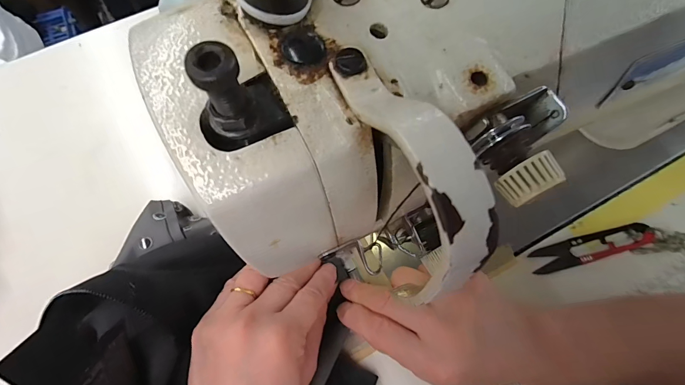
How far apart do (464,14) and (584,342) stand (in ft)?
0.766

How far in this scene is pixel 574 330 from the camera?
0.223 meters

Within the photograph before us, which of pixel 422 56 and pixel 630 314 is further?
pixel 630 314

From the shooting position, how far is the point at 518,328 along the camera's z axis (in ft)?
0.727

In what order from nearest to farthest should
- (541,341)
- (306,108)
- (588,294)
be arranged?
(306,108) < (541,341) < (588,294)

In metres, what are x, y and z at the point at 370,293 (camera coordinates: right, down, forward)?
(0.020, 0.073, 0.244)

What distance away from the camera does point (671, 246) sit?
28.1 cm

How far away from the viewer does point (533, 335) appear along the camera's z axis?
22.1cm

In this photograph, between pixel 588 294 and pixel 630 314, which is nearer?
pixel 630 314

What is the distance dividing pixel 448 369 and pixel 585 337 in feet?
0.335

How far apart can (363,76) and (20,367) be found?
239 millimetres

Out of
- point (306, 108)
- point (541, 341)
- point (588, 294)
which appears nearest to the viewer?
point (306, 108)

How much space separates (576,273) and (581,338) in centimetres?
8.0

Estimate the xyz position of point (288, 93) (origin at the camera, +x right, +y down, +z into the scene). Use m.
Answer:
(-0.013, -0.024, 0.082)

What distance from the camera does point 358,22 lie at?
3.47 inches

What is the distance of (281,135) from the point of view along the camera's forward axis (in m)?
0.081

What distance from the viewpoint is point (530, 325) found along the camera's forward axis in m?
0.225

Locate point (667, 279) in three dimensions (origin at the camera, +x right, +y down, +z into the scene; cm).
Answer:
(27.0, 7.2, 28.3)

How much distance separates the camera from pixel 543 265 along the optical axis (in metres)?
0.288

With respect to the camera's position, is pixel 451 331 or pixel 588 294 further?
pixel 588 294

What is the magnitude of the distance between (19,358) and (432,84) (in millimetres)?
250

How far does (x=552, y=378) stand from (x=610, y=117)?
0.237m

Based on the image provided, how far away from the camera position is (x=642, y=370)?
0.225 meters
